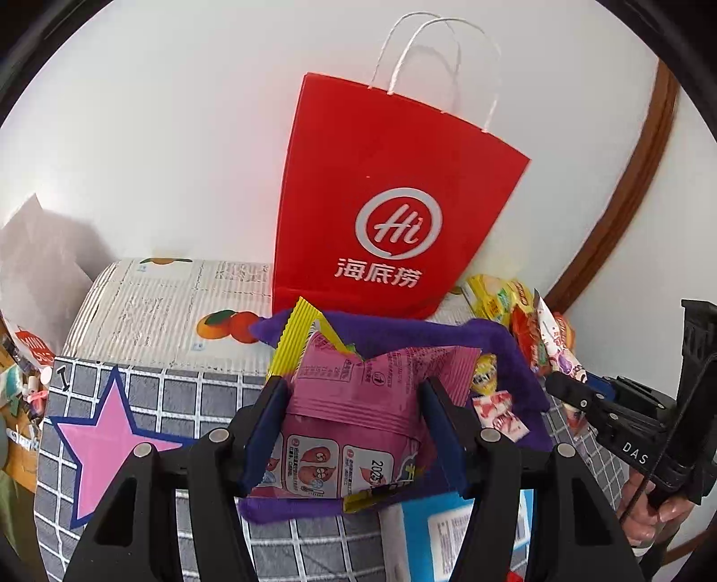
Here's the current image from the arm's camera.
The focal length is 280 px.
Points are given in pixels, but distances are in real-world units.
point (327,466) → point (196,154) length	346mm
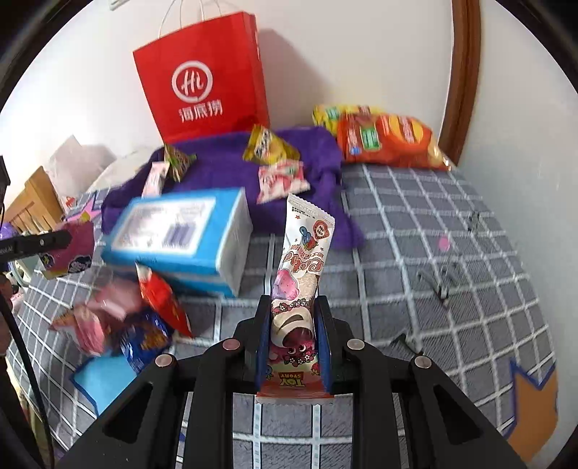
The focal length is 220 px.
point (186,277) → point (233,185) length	173mm
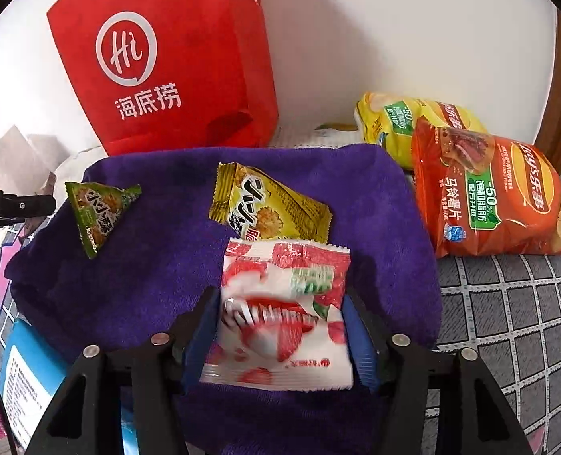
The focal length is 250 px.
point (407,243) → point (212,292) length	102mm
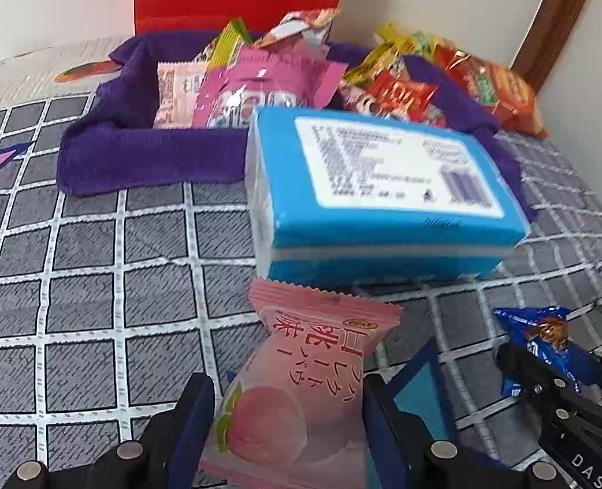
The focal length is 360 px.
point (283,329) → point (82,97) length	292mm
